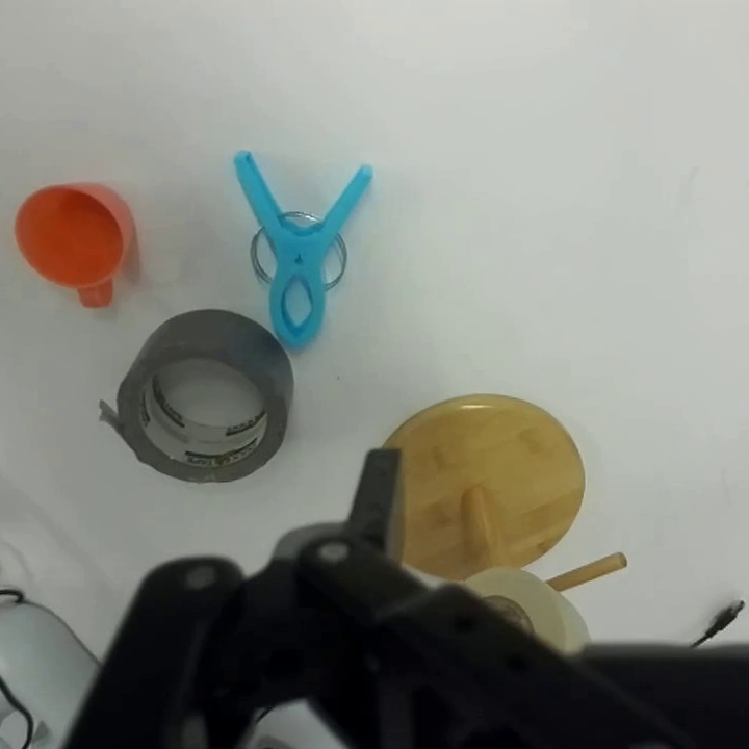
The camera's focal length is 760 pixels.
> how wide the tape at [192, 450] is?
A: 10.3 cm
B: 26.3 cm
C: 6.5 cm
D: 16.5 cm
A
